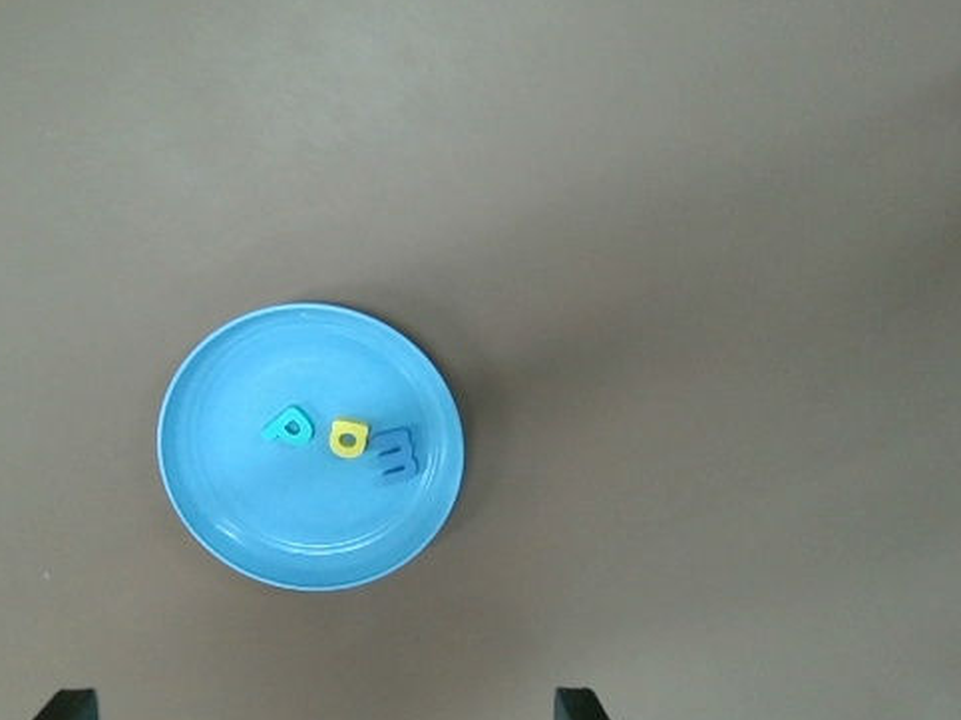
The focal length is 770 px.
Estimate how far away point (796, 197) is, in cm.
47.1
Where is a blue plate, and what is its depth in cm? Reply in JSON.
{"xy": [295, 514], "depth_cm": 53.0}
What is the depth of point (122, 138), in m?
0.467
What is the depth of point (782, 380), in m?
0.505
